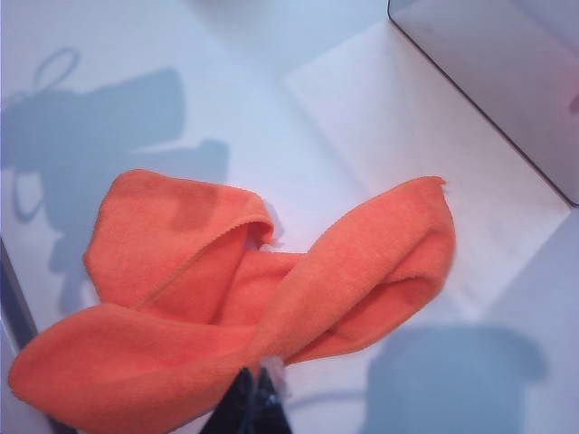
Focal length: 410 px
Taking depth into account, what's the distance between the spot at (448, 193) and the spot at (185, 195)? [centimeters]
18.0 cm
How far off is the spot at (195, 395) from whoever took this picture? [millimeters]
218 mm
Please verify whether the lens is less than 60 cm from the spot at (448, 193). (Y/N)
Y
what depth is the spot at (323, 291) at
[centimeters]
22.0 cm
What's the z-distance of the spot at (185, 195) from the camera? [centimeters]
29.4 cm
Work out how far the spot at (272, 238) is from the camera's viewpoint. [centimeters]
26.9 cm
